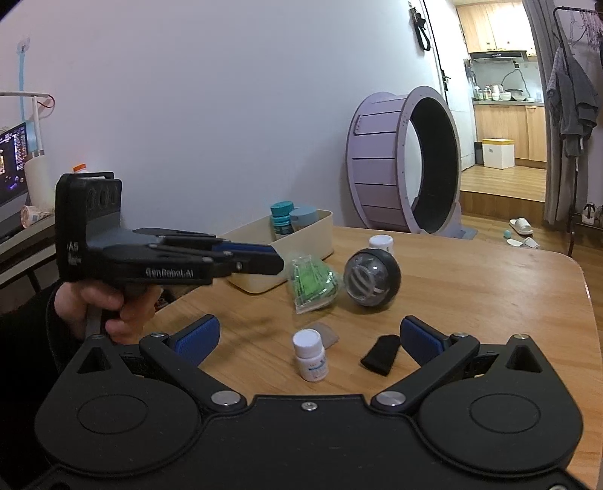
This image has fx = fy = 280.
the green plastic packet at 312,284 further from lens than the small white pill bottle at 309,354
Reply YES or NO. YES.
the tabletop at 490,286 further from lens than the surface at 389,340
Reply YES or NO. YES.
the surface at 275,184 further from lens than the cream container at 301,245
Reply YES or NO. YES.
